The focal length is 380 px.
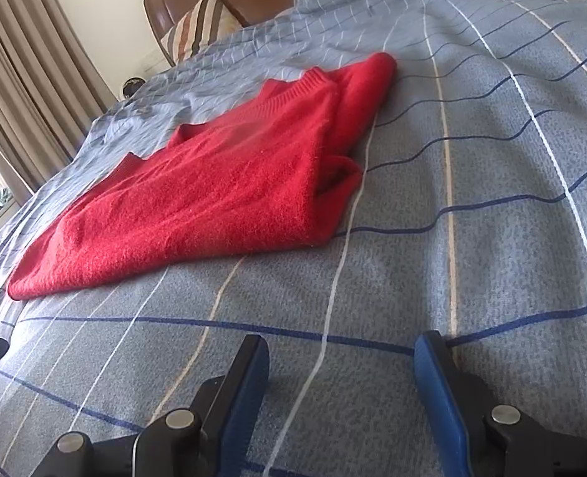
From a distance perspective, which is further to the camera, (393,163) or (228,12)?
(228,12)

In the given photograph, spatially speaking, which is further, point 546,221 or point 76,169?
point 76,169

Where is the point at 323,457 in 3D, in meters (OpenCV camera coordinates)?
(0.006, 0.053, 0.083)

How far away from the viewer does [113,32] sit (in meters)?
2.027

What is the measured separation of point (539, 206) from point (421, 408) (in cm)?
7.7

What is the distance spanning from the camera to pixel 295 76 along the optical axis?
40.8 centimetres

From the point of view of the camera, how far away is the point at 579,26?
0.169 metres

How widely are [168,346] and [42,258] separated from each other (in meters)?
0.263

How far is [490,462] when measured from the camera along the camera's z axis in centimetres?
5.7

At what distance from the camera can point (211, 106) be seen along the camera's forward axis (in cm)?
54.5

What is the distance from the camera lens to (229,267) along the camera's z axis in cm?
16.8

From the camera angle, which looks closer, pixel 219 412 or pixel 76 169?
pixel 219 412

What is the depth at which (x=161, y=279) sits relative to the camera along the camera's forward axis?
190 millimetres

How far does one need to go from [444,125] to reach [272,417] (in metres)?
0.158

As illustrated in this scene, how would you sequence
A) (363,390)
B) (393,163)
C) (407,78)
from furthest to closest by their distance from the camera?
1. (407,78)
2. (393,163)
3. (363,390)

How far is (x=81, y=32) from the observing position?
6.828 feet

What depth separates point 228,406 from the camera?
0.080 meters

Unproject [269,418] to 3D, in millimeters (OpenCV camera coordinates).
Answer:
(-8, 50, 98)

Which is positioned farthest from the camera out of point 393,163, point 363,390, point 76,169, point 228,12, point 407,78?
point 228,12

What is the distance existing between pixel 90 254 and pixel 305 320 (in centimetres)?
18.6

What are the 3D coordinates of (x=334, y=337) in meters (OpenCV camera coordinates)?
(0.012, 0.029, 0.110)

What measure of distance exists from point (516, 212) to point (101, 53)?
9.102 ft

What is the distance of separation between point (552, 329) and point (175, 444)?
0.292ft
